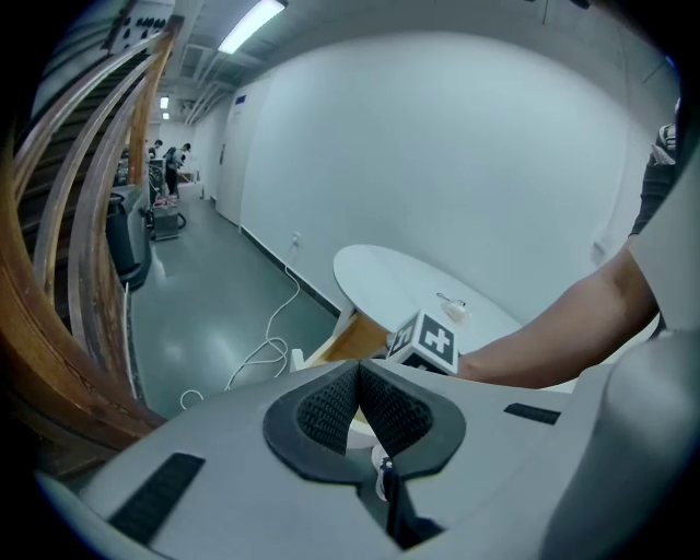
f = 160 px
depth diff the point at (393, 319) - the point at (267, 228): -1247 mm
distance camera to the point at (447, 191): 680 mm
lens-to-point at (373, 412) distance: 84 mm
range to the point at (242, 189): 1719 mm
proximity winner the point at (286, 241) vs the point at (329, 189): the point at (329, 189)
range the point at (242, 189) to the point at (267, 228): 797 mm
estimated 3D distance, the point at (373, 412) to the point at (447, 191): 896 mm
